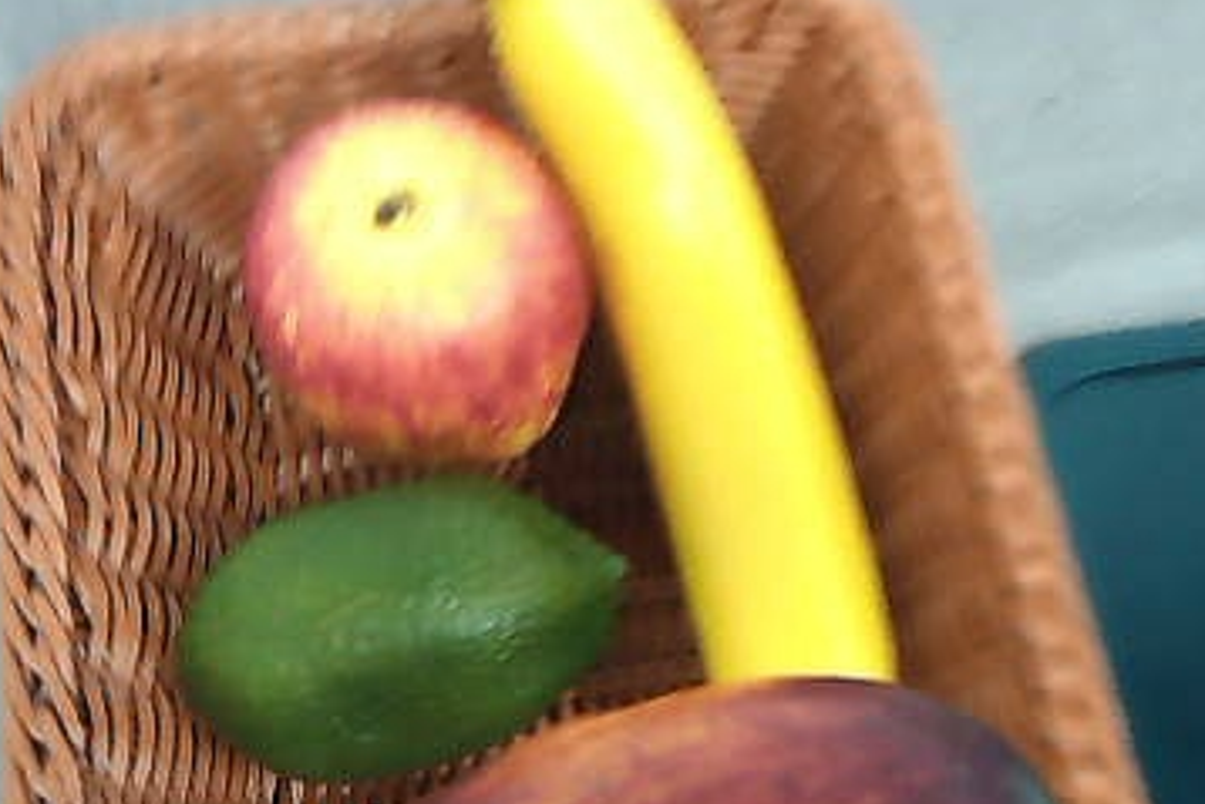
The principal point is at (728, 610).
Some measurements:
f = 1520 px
Give the 3D coordinates of the banana relative to the camera origin, in inches, with the axis convention x right, y down, z forward.
Answer:
[0.1, -1.3, 12.2]
